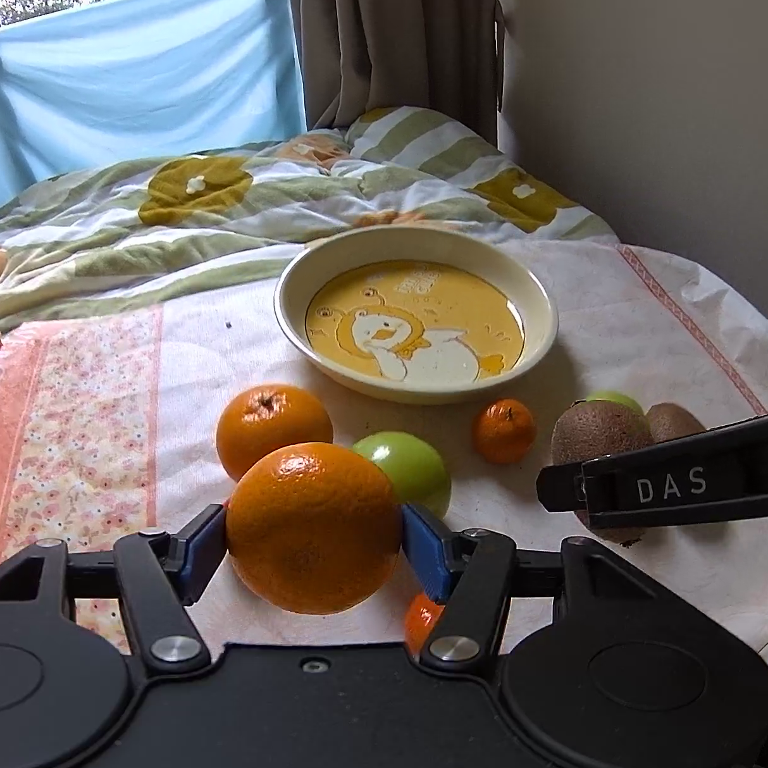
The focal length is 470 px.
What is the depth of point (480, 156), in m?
0.962
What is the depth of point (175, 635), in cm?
6.5
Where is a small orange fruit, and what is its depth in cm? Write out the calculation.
Position in the image: (314, 525)
Edge pixels: (226, 528), (401, 528)
Size in the image = 401 - 226 = 175 px
Real size ≈ 5.1 cm
Depth = focal length × real size / size in the image = 470 × 5.1 / 175 = 13.7 cm
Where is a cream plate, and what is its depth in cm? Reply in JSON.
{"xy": [402, 325], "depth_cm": 33.9}
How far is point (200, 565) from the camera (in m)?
0.112
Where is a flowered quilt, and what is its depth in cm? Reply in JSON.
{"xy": [124, 236], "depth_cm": 88.4}
